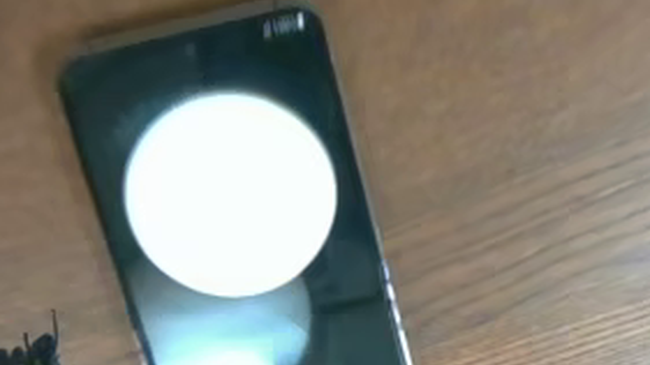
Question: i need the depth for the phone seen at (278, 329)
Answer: Somewhere near 220 mm.

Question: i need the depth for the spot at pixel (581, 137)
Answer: Somewhere near 218 mm.

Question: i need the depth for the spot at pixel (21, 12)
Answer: Somewhere near 206 mm.

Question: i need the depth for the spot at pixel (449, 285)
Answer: Somewhere near 224 mm.

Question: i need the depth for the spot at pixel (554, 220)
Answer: Somewhere near 222 mm.

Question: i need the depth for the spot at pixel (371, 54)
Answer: Somewhere near 211 mm.

